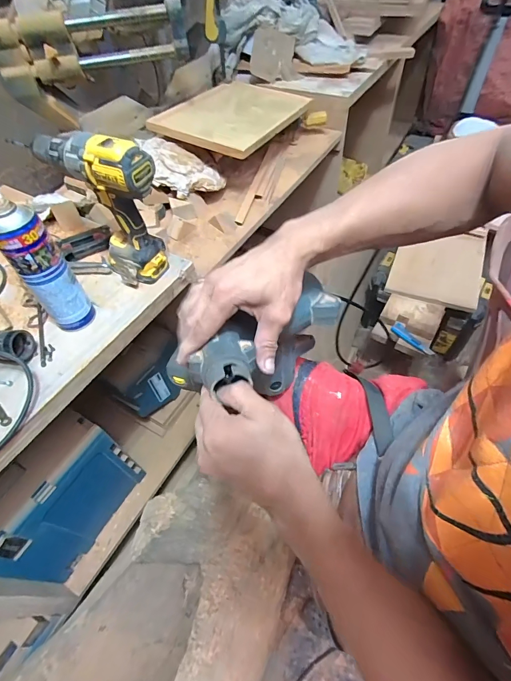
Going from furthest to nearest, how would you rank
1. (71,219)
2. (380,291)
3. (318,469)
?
(380,291)
(71,219)
(318,469)

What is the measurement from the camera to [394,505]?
32.6 cm

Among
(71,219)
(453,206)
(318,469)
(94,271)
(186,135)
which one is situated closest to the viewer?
(453,206)

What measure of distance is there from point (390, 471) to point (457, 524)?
0.09 metres

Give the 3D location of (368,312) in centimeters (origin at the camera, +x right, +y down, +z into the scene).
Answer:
(48.2, -12.0, 149.2)

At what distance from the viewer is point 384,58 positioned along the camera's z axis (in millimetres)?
1282

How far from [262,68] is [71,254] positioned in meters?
1.03

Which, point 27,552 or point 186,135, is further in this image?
point 186,135

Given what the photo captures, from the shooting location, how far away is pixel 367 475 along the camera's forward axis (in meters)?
0.42

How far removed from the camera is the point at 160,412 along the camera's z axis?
999mm

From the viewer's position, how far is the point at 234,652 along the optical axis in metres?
0.75

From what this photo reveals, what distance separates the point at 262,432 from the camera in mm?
278

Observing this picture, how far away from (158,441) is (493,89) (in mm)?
2208

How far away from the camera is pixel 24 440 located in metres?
0.50

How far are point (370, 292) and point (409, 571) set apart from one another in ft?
4.05

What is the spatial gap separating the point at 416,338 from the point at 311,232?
0.98 meters

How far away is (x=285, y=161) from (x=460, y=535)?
3.602 feet

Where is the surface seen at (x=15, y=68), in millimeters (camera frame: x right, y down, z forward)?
(-546, -619, 796)

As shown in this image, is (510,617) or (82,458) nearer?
(510,617)

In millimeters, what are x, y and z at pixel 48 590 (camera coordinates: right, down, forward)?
(-437, 529, 740)

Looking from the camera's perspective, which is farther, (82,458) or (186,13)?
(186,13)

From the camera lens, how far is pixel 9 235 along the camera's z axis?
44.2 cm

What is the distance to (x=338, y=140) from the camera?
1.20 meters
